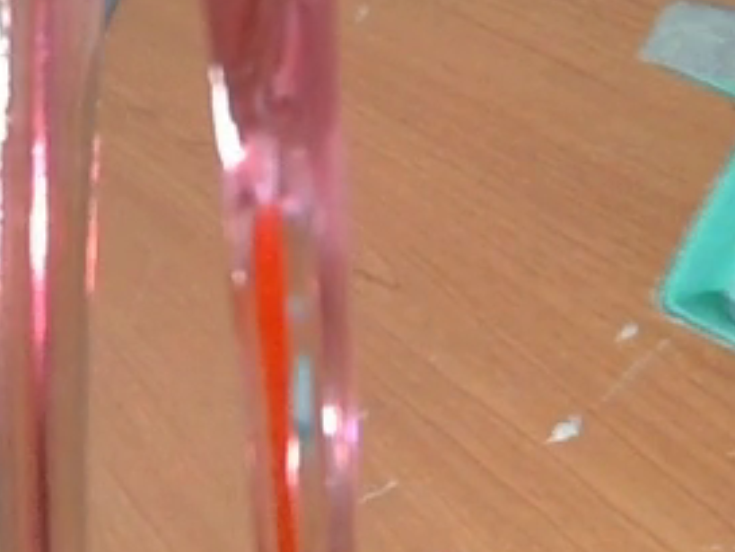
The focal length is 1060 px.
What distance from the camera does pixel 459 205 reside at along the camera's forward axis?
415 mm

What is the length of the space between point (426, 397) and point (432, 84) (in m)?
0.130

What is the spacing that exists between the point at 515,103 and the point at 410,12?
0.079 m

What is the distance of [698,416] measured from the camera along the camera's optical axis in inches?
12.96

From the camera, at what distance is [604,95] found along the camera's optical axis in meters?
0.381

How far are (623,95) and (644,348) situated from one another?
0.295ft

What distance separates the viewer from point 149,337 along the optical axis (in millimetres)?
538

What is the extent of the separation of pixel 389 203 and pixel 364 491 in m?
0.118

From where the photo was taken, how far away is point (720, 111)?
34.9cm

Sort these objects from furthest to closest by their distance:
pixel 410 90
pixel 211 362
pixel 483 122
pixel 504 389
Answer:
pixel 211 362
pixel 410 90
pixel 483 122
pixel 504 389

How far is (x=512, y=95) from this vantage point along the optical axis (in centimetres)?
41.0

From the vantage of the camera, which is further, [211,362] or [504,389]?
[211,362]

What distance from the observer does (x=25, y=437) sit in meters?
0.098

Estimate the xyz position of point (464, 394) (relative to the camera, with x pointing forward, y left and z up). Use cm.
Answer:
(39.2, -3.5, -4.4)

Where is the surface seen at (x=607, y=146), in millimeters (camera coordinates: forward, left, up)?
(375, -81, 44)

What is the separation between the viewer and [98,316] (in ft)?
1.898

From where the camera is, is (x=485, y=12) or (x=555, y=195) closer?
(x=555, y=195)

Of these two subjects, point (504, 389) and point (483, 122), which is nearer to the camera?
point (504, 389)

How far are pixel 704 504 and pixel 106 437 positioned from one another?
1.071ft

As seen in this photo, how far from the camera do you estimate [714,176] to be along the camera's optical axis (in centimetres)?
34.5

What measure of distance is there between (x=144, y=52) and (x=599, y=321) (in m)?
0.353

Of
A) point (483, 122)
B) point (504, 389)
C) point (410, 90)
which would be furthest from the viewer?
point (410, 90)

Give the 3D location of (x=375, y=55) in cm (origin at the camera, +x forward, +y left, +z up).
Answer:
(46.8, -0.3, 9.7)
